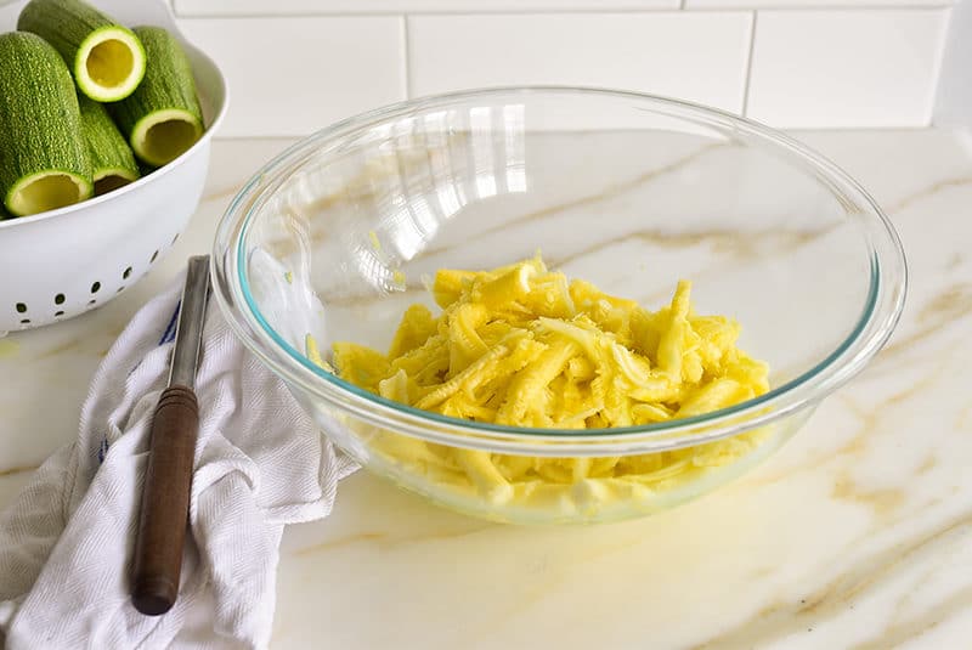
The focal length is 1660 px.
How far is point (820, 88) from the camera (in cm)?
90.0
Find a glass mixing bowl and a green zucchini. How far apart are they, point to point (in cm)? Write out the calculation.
Glass mixing bowl: pixel (587, 229), depth ~ 74.4 cm
Green zucchini: pixel (160, 102), depth ~ 72.1 cm
Difference in the image plane ~ 19.5 cm
Depth difference = 74.4 - 72.1 = 2.3 cm
Distance = sqrt(difference in the image plane**2 + depth difference**2) = sqrt(19.5**2 + 2.3**2) = 19.6 cm
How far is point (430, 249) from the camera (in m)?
0.734
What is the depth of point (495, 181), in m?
0.742
